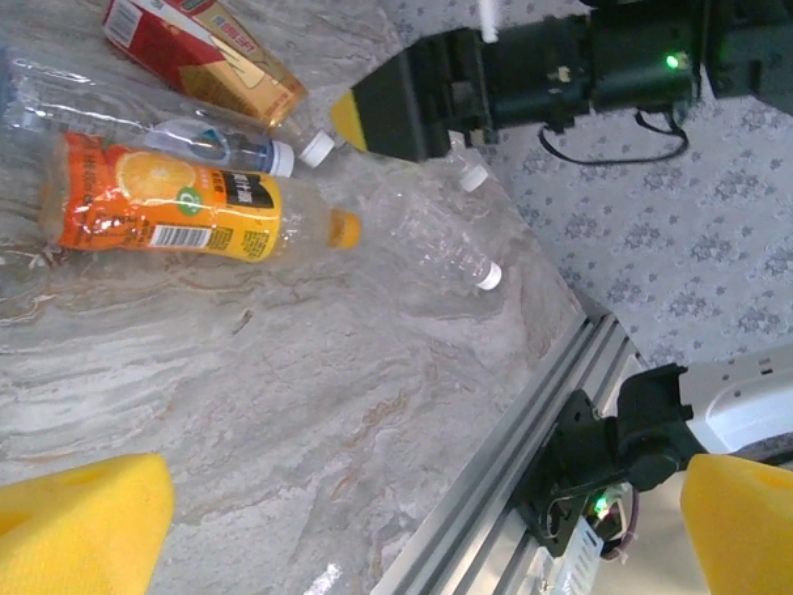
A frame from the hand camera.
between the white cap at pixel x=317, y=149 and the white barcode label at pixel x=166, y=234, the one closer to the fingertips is the white barcode label.
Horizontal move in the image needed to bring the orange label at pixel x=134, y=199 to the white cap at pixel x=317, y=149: right.
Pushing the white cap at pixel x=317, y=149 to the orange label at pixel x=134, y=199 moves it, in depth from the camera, closer
